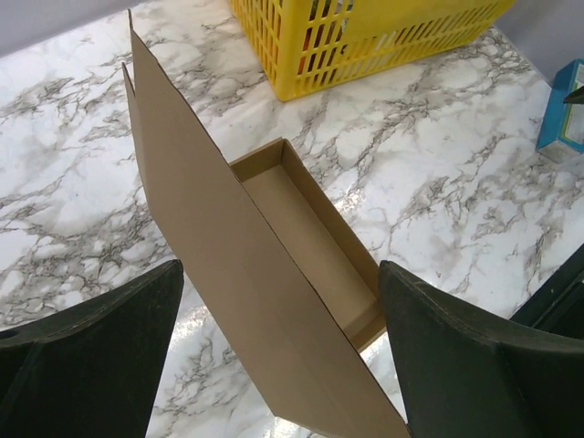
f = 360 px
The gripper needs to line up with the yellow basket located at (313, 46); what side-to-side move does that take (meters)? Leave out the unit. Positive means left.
-0.029
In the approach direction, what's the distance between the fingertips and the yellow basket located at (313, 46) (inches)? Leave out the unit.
13.6
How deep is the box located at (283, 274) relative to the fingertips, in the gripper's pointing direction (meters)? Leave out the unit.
0.018
